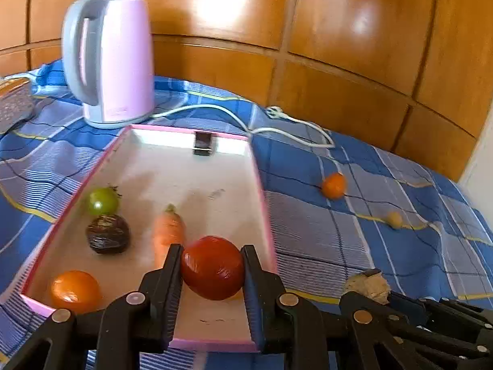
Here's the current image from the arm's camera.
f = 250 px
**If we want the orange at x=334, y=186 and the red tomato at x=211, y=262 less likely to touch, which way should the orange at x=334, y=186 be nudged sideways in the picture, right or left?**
right

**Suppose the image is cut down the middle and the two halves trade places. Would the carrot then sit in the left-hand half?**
no

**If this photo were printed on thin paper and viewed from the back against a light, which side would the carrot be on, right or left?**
right

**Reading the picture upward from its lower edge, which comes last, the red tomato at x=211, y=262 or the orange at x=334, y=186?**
the orange

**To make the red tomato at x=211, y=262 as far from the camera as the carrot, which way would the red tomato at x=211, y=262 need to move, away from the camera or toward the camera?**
away from the camera

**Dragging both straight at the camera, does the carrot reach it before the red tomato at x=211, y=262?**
no

